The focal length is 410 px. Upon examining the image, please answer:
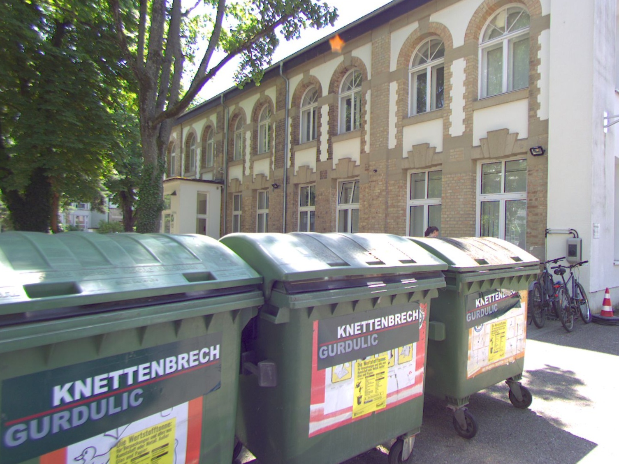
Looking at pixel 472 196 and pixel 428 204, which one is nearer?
pixel 472 196

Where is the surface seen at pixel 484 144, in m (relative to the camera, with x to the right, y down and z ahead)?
(4.08, -1.97, 9.34)

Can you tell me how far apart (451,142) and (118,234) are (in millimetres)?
9613

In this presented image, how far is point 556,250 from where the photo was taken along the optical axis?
805 centimetres

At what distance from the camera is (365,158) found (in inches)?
484

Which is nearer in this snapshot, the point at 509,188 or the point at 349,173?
the point at 509,188

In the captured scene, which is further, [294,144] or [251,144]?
[251,144]

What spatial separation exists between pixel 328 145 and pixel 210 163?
9395 mm

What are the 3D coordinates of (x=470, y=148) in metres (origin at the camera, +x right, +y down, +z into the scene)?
(3.87, -1.93, 9.67)

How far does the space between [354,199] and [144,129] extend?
6.70 m

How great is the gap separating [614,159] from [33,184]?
17545mm

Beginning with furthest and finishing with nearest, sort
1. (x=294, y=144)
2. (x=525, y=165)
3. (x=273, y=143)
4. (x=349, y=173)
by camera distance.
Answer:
(x=273, y=143)
(x=294, y=144)
(x=349, y=173)
(x=525, y=165)

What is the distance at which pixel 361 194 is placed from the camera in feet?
40.8

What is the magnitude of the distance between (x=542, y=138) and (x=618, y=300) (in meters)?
3.83

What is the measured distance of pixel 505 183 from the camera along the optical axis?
9.24 metres

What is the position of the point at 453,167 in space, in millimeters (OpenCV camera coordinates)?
(3582, -1545, 9995)

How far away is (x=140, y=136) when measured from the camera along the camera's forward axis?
10.3 m

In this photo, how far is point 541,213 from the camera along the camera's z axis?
8.41 metres

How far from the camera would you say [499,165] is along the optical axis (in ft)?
32.2

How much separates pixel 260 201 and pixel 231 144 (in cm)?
332

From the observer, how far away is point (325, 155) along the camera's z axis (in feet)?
45.1

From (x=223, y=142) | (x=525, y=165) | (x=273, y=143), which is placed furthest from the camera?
(x=223, y=142)

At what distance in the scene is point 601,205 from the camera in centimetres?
786
